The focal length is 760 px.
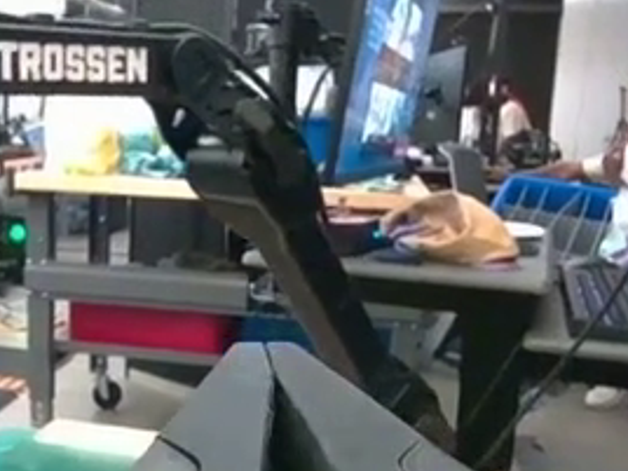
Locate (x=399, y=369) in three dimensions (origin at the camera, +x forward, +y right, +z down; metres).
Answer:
(0.633, 0.066, 0.109)

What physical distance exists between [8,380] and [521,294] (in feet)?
8.969

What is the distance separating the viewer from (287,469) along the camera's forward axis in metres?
0.088

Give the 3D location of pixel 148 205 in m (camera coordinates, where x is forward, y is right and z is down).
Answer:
(2.613, -0.582, -0.107)

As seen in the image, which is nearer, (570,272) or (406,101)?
(570,272)

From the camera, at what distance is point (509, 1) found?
5.570m

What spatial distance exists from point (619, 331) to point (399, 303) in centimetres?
29.7

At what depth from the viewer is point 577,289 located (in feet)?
4.352

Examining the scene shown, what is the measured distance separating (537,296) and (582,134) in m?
4.986

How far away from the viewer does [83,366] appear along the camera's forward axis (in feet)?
10.699

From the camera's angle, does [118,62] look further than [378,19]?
No

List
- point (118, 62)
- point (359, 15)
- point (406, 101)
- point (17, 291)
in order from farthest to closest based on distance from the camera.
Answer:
point (17, 291) > point (406, 101) > point (359, 15) > point (118, 62)

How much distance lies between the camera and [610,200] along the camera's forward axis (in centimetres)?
249.1

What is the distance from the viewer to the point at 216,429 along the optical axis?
0.249ft

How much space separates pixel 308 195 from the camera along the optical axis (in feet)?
1.673

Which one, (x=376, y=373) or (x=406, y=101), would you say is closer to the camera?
(x=376, y=373)

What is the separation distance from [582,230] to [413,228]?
125.2 cm

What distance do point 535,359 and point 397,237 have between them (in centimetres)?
27.3

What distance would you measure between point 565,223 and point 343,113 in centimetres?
138.9

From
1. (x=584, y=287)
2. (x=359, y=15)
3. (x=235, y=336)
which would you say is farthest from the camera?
(x=235, y=336)

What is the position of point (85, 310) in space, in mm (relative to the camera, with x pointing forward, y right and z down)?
(2454, -764, 250)

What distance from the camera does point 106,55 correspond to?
0.406 metres

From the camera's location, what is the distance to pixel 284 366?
9.6 cm
